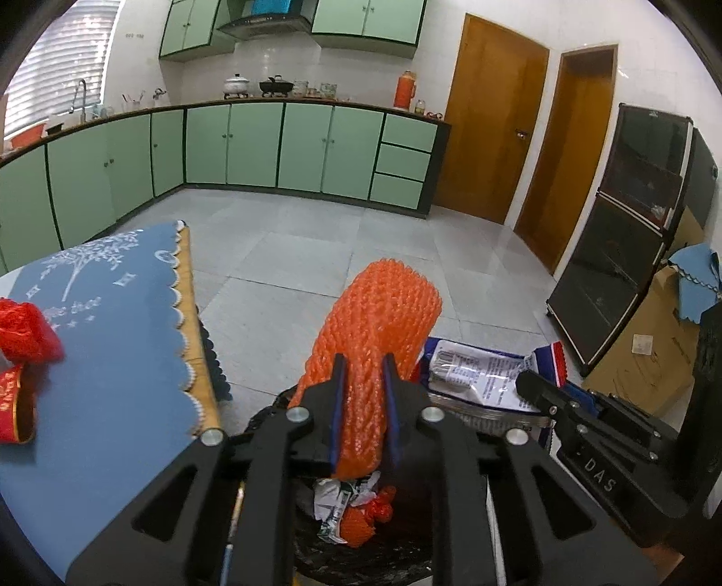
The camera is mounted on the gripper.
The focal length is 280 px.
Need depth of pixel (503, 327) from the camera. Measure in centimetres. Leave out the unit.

114

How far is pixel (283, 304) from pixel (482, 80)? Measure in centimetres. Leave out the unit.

250

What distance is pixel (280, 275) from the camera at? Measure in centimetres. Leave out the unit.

116

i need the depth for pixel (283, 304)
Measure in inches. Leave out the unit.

40

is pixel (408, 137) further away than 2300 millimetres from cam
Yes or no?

no

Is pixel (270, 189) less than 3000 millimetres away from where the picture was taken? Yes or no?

yes

